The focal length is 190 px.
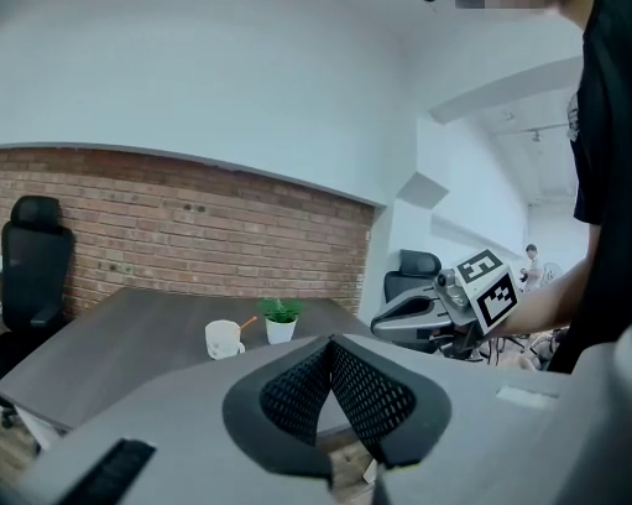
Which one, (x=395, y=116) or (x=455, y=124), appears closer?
(x=395, y=116)

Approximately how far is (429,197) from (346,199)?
0.60 metres

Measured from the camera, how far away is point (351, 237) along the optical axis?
123.0 cm

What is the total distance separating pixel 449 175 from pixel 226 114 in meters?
1.44

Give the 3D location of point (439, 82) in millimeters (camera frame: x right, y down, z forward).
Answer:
(831, -1171, 823)

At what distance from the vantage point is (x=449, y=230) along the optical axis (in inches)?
64.59

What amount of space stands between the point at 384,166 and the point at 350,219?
427mm

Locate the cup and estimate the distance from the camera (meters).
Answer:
[223, 342], 0.477 meters

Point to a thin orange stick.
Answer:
(247, 323)

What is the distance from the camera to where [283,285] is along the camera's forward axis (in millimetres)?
1086

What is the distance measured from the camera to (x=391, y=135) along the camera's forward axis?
1.10m

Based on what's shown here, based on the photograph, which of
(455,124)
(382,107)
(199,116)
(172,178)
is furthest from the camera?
(455,124)

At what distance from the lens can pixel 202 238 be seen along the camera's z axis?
885 mm

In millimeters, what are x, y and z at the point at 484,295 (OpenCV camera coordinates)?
(183, 51, 158)

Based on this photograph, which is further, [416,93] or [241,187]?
[416,93]

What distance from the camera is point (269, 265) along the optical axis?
3.410 feet

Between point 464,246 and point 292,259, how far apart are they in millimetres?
2077

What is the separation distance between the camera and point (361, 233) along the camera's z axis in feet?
4.13

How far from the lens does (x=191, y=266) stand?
2.876ft
